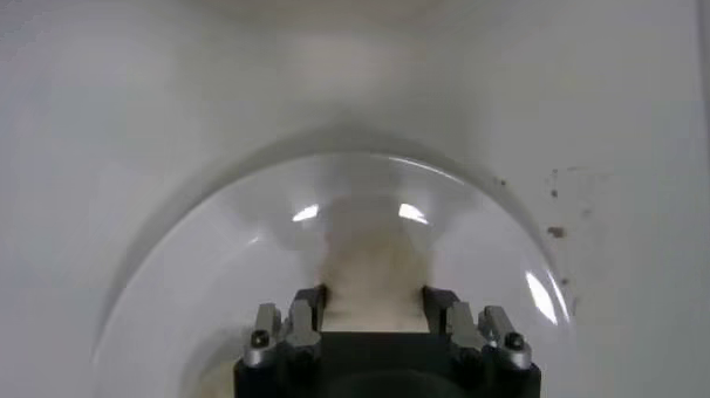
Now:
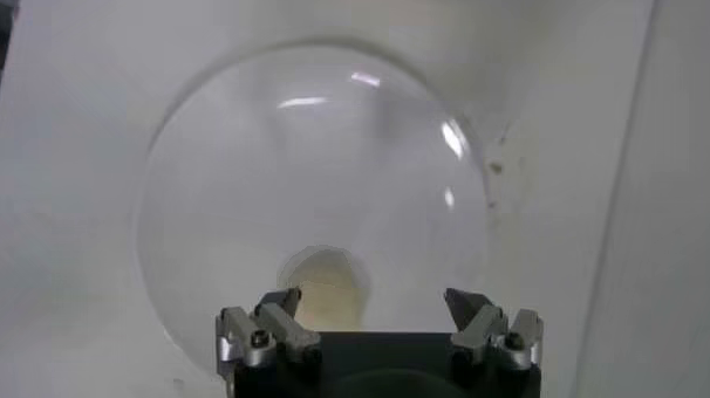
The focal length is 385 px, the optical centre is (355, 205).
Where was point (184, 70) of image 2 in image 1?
[118, 238]
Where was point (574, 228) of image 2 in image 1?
[676, 276]
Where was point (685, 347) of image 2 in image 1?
out of view
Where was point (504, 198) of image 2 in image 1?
[575, 267]
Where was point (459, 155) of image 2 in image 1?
[507, 239]
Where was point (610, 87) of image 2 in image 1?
[669, 82]
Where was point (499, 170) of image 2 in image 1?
[560, 233]
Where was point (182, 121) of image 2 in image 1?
[127, 316]
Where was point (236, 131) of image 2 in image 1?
[205, 301]
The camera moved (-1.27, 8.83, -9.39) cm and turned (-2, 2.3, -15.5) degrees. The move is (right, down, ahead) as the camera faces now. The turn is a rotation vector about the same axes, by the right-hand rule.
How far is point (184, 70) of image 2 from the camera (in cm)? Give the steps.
In image 1: (118, 238)
Lens distortion: small
With the camera's turn undone = (118, 238) rotated by (2, -2.3, 15.5) degrees = (98, 157)
Parallax in y = 157 - 70 = 87 px
Pixels from centre = 157 - 205 = -48 px
Depth = (focal length × move down - pixels from centre × move ahead) / parallax = (385 × 8.83 - (-48) × (-9.39)) / 87 = (3399.55 - 450.72) / 87 = 2948.83 / 87 = 33.9 cm
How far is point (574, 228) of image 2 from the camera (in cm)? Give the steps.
In image 1: (676, 276)
Lens distortion: small
With the camera's turn undone = (676, 276) rotated by (2, -2.3, 15.5) degrees = (621, 338)
Parallax in y = 338 - 228 = 110 px
Pixels from centre = 338 - 205 = 133 px
Depth = (focal length × move down - pixels from centre × move ahead) / parallax = (385 × 8.83 - 133 × (-9.39)) / 110 = (3399.55 - (-1248.87)) / 110 = 4648.42 / 110 = 42.3 cm
